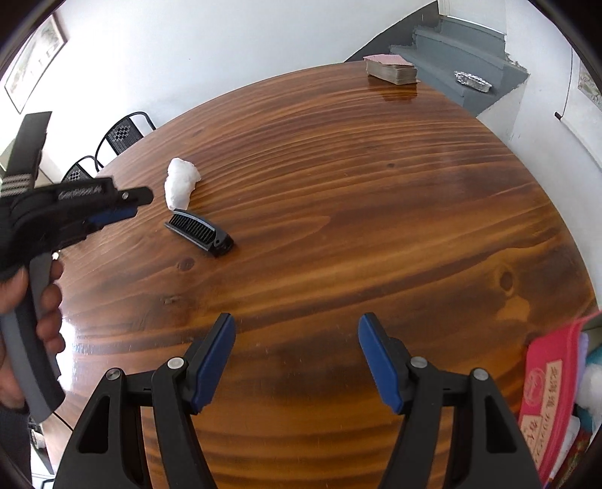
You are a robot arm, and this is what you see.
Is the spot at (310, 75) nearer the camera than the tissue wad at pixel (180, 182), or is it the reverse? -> tissue wad at pixel (180, 182)
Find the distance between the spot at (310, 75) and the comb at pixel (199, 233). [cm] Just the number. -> 46.1
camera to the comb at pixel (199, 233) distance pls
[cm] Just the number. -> 21.1
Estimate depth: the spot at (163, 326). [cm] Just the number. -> 18.7
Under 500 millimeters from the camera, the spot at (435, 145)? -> Yes.
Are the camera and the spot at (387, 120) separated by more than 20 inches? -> No.
